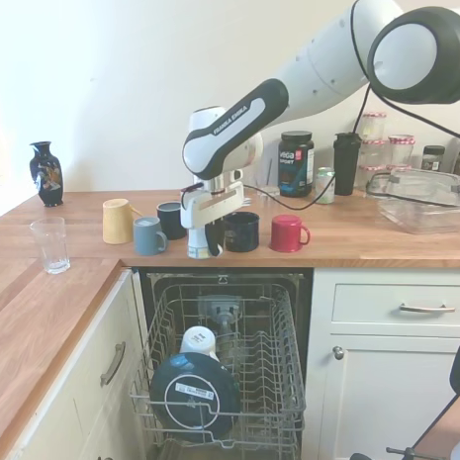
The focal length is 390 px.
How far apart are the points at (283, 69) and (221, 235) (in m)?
0.44
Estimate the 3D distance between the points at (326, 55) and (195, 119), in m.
0.34
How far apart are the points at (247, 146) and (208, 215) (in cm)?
19.6
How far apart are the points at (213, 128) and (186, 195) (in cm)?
19.5
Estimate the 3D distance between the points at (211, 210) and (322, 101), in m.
0.37
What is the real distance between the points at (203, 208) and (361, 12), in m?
0.48
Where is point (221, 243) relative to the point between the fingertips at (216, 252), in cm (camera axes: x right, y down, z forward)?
1.1, -2.3, -1.1
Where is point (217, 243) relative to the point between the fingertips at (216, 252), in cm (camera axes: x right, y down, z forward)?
0.1, -2.3, -2.3
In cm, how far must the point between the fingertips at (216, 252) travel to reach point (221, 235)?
4.7
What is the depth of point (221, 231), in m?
0.98
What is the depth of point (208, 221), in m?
0.92
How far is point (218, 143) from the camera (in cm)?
71.8
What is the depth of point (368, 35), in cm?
53.0
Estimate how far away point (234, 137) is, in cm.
69.0
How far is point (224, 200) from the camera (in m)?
0.95
